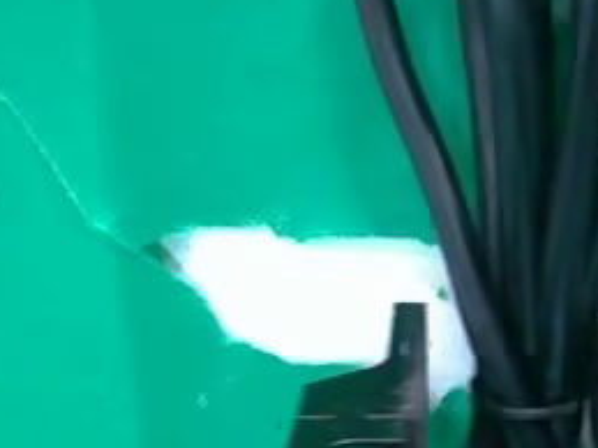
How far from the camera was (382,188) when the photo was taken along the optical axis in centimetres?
20.5

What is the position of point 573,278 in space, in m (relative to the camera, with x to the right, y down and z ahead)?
(0.043, 0.008, 0.152)

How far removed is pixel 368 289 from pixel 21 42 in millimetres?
91

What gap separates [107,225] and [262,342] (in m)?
0.043

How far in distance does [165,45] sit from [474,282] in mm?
93

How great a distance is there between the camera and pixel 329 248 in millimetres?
210

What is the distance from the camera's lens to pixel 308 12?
0.204 metres

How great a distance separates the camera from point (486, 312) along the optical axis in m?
0.154

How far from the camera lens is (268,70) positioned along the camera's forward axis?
8.23 inches

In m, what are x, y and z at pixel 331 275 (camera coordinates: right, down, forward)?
(0.007, 0.011, 0.210)

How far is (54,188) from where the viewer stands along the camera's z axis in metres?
0.233

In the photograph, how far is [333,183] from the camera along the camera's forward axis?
20.8 cm

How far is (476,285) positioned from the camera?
0.510 ft

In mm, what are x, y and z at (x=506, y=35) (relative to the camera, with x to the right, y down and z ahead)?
(31, -28, 150)

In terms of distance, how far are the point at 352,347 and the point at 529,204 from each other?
68 millimetres

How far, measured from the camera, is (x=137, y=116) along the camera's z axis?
8.75 inches
